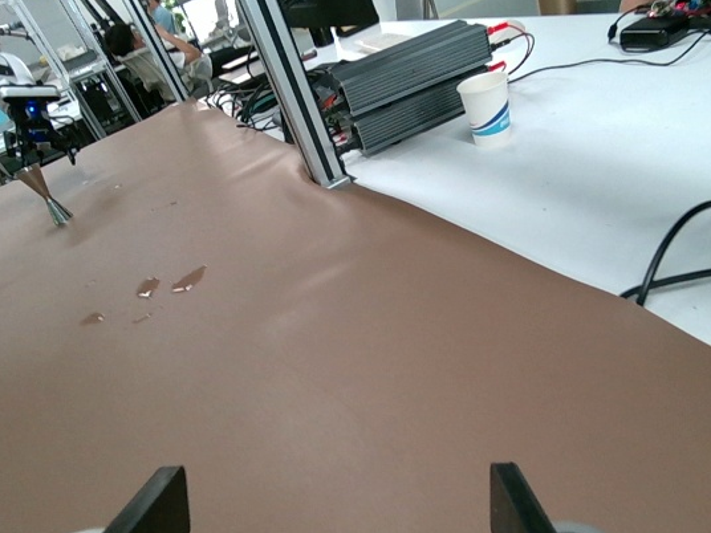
<question>the camera and pixel (441, 47) more than 100 cm apart? (yes/no)</question>
<answer>no</answer>
<question>Where in the image can you see the paper cup?</question>
<answer>(490, 104)</answer>
<question>Need depth of the metal post located at (285, 70) from the camera. Use centimeters. Leave out the unit.</question>
<answer>66.9</answer>
